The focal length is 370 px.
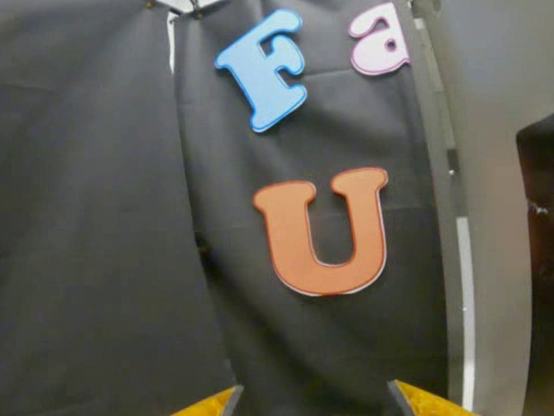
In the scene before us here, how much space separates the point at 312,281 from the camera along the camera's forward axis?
83.3 centimetres

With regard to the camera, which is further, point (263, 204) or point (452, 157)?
point (263, 204)

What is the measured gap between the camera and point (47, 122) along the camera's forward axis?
1.984 ft

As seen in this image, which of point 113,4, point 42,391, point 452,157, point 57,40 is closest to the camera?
point 452,157

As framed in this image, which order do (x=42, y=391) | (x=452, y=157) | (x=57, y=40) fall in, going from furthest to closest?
(x=57, y=40)
(x=42, y=391)
(x=452, y=157)

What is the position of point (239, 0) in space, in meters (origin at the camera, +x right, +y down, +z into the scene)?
(-0.125, -0.665, 0.877)

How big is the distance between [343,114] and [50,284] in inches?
28.65

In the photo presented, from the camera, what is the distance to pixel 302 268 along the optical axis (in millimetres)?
843

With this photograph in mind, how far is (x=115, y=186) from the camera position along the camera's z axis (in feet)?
2.364

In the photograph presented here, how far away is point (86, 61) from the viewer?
675 mm

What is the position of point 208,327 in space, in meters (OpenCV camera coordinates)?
(-0.172, 0.324, 0.832)

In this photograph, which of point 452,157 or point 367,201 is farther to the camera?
point 367,201

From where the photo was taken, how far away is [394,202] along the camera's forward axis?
75.8cm

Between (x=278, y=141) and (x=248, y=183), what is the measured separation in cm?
13.7

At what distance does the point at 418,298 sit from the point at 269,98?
0.639 meters

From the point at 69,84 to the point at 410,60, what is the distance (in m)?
0.688

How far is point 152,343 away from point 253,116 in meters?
0.644

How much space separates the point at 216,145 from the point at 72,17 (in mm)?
531

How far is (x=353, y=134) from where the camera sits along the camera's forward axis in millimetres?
786

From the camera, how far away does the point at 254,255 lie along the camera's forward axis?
88.5 centimetres

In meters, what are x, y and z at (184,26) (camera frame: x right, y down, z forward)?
(-0.284, -0.600, 0.926)

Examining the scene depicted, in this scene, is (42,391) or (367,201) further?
(367,201)

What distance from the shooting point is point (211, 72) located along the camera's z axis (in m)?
0.911
